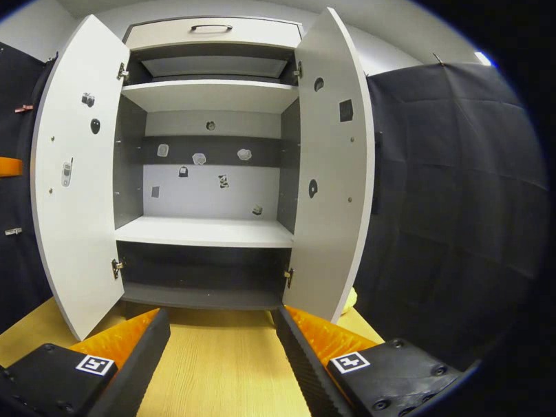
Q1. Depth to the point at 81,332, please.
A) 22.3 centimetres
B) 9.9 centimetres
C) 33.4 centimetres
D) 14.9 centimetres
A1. A

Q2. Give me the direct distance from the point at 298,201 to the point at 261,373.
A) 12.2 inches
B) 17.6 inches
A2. B

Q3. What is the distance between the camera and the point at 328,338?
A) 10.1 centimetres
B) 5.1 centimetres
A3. A

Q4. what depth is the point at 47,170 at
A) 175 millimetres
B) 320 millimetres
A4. A

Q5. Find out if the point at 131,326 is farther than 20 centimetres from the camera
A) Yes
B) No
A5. B

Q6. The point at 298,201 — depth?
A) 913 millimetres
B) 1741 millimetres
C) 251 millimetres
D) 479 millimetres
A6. D

